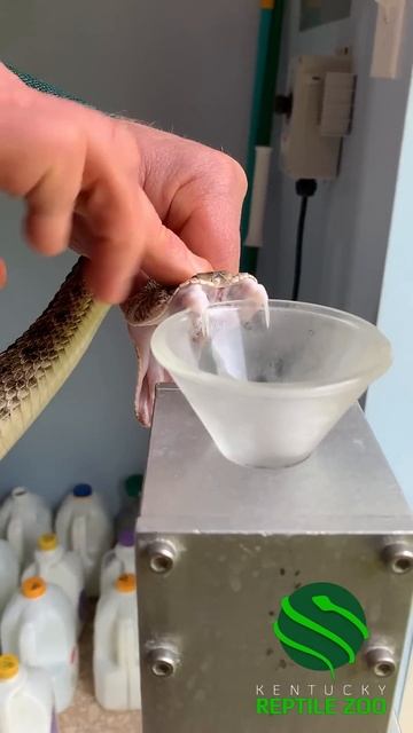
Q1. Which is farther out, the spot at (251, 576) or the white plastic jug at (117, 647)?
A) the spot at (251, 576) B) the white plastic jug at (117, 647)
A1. B

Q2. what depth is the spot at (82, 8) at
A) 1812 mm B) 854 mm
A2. A

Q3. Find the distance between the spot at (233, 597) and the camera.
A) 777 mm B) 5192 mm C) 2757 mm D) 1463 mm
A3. A

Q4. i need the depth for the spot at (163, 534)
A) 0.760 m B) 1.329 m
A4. A

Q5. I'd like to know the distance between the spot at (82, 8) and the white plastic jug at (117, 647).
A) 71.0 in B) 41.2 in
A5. B

